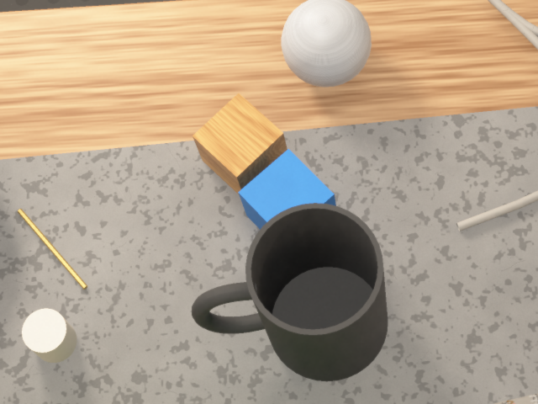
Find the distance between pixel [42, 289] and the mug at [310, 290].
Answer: My estimate is 17 centimeters.
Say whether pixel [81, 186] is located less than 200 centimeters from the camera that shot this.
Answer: Yes.
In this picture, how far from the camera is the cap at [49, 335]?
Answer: Somewhere near 76 centimeters.
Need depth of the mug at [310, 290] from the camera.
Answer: 78 centimeters.
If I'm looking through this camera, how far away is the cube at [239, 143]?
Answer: It's about 78 centimeters away.
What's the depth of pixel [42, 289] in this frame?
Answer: I'd say 80 centimeters.
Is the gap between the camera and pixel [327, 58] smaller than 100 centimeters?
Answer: Yes.
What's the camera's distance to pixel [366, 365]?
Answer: Estimated at 76 centimeters.
